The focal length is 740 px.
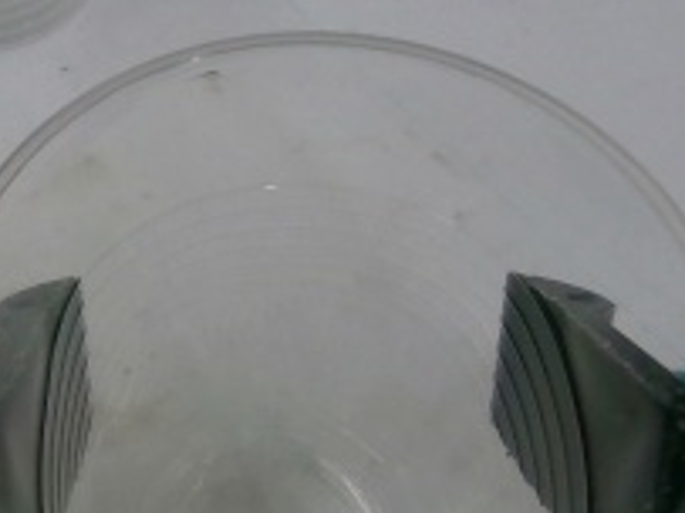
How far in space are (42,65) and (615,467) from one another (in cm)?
19.4

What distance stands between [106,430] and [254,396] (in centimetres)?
3.4

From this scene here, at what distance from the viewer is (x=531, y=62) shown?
0.244 metres

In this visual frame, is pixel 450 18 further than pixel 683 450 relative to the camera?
Yes

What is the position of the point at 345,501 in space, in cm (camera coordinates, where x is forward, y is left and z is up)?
(15.8, 0.0, -5.3)

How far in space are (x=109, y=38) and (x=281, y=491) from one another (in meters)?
0.149

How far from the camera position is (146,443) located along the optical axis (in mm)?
157

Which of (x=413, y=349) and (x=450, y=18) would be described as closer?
(x=413, y=349)

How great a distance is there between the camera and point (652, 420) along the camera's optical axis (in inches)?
3.08

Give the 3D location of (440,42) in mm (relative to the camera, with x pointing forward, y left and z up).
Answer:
(244, -29, 67)

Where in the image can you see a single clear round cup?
(329, 383)

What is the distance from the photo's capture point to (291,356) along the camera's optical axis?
168 millimetres

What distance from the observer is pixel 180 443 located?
0.521 feet

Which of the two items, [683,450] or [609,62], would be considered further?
[609,62]

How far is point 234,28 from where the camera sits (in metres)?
0.234

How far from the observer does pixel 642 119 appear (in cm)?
23.7

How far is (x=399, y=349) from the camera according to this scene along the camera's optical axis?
0.567 ft

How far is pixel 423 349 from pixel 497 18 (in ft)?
0.426
